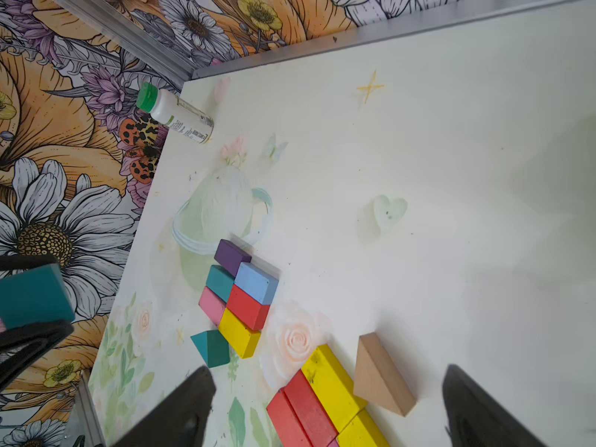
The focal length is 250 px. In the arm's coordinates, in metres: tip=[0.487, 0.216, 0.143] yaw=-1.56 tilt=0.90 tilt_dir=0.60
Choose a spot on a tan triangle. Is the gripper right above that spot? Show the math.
Tan triangle: pixel (379, 384)
Going straight down, the gripper lands at: (422, 338)
Gap right in the image ≈ -0.025 m
Gap up in the image ≈ -0.028 m
Image right, in the arm's axes = (cos(yaw), sin(yaw)) = (cos(-1.56), sin(-1.56)) = (0.011, -1.000)
Image up, in the arm's axes = (-sin(yaw), cos(yaw)) = (1.000, 0.011)
Move = gap right * image right + gap up * image up = -0.025 * (0.011, -1.000) + (-0.028) * (1.000, 0.011) = (-0.028, 0.025) m
Goal = tip + move = (0.487, 0.216) + (-0.028, 0.025) = (0.459, 0.241) m
Distance to move = sqrt((-0.028)^2 + 0.025^2) = 0.038 m
Lined up (within 0.02 m)? 0.038 >= 0.02, so no
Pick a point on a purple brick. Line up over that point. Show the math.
Purple brick: pixel (230, 255)
Going straight down, the gripper lands at: (422, 338)
Gap right in the image ≈ -0.240 m
Gap up in the image ≈ 0.081 m
Image right, in the arm's axes = (cos(yaw), sin(yaw)) = (cos(-1.56), sin(-1.56)) = (0.011, -1.000)
Image up, in the arm's axes = (-sin(yaw), cos(yaw)) = (1.000, 0.011)
Move = gap right * image right + gap up * image up = -0.240 * (0.011, -1.000) + 0.081 * (1.000, 0.011) = (0.078, 0.241) m
Goal = tip + move = (0.487, 0.216) + (0.078, 0.241) = (0.565, 0.457) m
Distance to move = sqrt(0.078^2 + 0.241^2) = 0.253 m
Already lined up (within 0.02 m)? 0.253 >= 0.02, so no
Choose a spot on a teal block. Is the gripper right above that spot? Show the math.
Teal block: pixel (210, 342)
Going straight down, the gripper lands at: (422, 338)
Gap right in the image ≈ -0.253 m
Gap up in the image ≈ -0.021 m
Image right, in the arm's axes = (cos(yaw), sin(yaw)) = (cos(-1.56), sin(-1.56)) = (0.011, -1.000)
Image up, in the arm's axes = (-sin(yaw), cos(yaw)) = (1.000, 0.011)
Move = gap right * image right + gap up * image up = -0.253 * (0.011, -1.000) + (-0.021) * (1.000, 0.011) = (-0.024, 0.253) m
Goal = tip + move = (0.487, 0.216) + (-0.024, 0.253) = (0.463, 0.469) m
Distance to move = sqrt((-0.024)^2 + 0.253^2) = 0.254 m
Lined up (within 0.02 m)? 0.254 >= 0.02, so no
